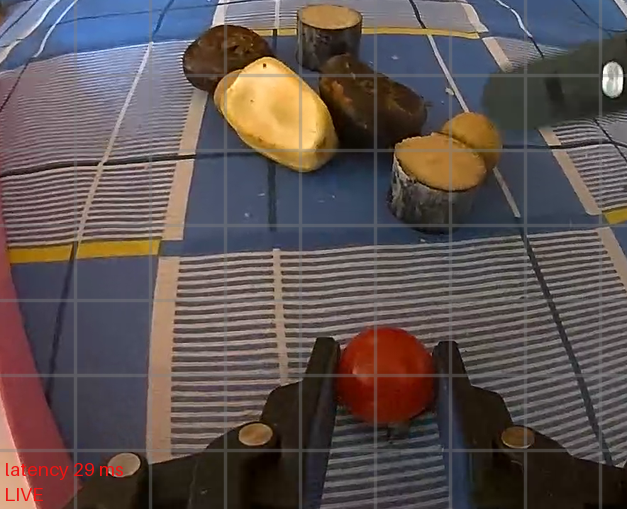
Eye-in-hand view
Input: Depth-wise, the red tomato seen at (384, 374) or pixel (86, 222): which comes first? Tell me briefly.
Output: The red tomato seen at (384, 374) is nearer.
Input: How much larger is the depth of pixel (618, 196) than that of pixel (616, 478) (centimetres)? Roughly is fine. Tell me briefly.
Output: My estimate is 11 centimetres.
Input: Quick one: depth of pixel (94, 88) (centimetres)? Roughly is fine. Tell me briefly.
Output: Close to 21 centimetres.
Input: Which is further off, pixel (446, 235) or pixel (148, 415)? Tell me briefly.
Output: Pixel (446, 235) is the farther one.
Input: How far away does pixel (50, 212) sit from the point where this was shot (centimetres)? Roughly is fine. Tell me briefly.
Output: Somewhere near 16 centimetres.
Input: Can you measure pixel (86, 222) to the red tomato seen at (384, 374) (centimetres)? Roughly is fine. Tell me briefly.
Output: Straight line: 13 centimetres.
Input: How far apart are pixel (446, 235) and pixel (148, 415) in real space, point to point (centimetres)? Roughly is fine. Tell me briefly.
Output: 12 centimetres or so.
